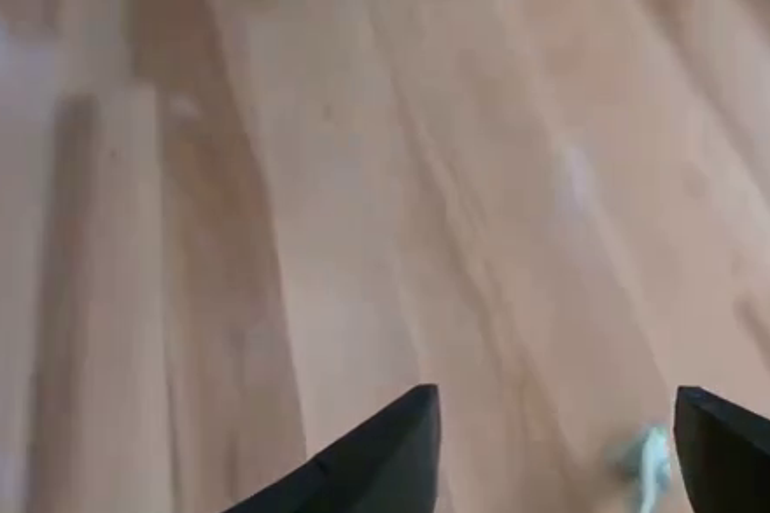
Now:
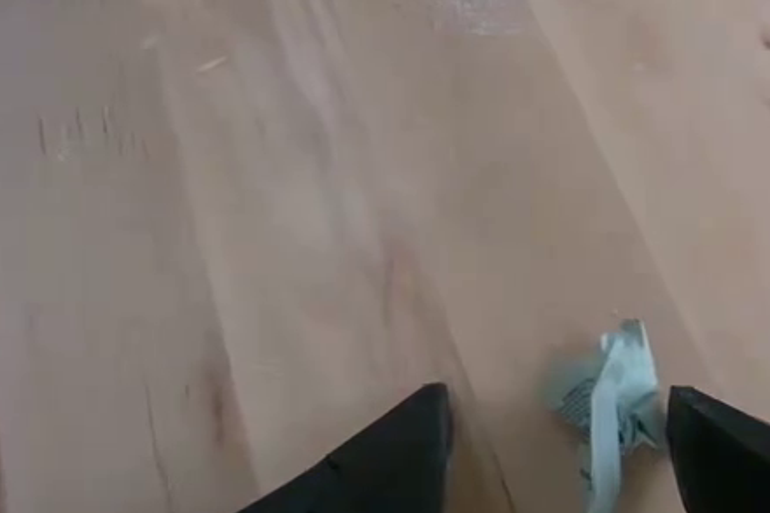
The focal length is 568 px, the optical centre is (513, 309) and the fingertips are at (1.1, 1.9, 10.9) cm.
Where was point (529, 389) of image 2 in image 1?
[596, 457]
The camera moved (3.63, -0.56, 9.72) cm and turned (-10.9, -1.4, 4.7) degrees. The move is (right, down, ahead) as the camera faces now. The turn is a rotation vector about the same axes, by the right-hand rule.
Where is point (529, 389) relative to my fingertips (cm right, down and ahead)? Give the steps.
Match in image 1: (596, 457)
Lens distortion: small
With the camera's turn undone = (596, 457) rotated by (10.9, 1.4, -4.7) degrees = (615, 339)
Disparity in x = 615 - 529 = 86 px
Pixels from centre = 615 - 513 = 102 px
Depth = (focal length * move right - pixels from centre * move ahead) / disparity = (568 * 3.63 - 102 * 9.72) / 86 = (2061.84 - 991.44) / 86 = 1070.4 / 86 = 12.4 cm
Right of the camera = (x - centre x) * depth / focal length = (529 - 513) * 12.4 / 568 = 0.3 cm
Down from the camera = (y - centre y) * depth / focal length = (389 - 309) * 12.4 / 568 = 1.7 cm
From the fingertips = (right, down, depth) - fingertips = (0.3, 1.7, 12.4) - (1.1, 1.9, 10.9) = (-0.8, -0.2, 1.5) cm
Is that point where the fingertips would close? maybe
